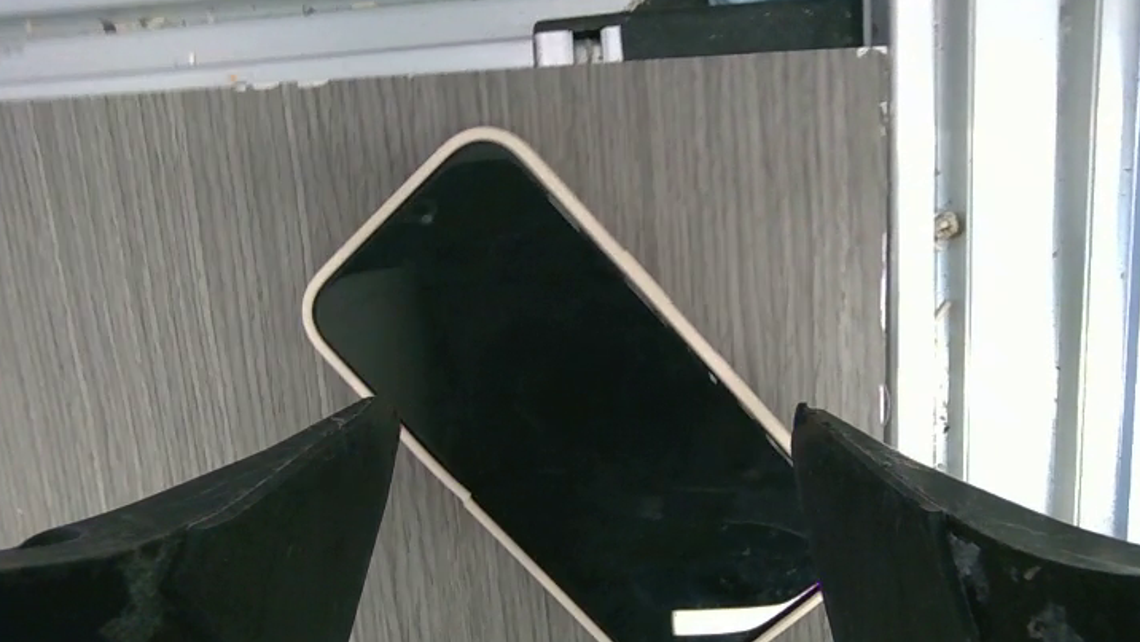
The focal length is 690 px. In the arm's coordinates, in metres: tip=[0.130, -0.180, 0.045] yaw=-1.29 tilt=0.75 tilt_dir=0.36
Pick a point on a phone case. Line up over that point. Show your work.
Phone case: pixel (644, 285)
Where the gripper would land: (600, 396)
Offset right in the picture ~ 0.011 m
Offset up in the picture ~ 0.028 m
Picture right, in the arm's axes = (cos(yaw), sin(yaw)) = (cos(-1.29), sin(-1.29)) = (0.277, -0.961)
Picture up, in the arm's axes = (-sin(yaw), cos(yaw)) = (0.961, 0.277)
Move = offset right * picture right + offset up * picture up = 0.011 * (0.277, -0.961) + 0.028 * (0.961, 0.277) = (0.030, -0.003) m
Goal = tip + move = (0.130, -0.180) + (0.030, -0.003) = (0.160, -0.183) m
Distance to move = sqrt(0.030**2 + (-0.003)**2) = 0.030 m
Already lined up (within 0.02 m)? 0.030 >= 0.02, so no
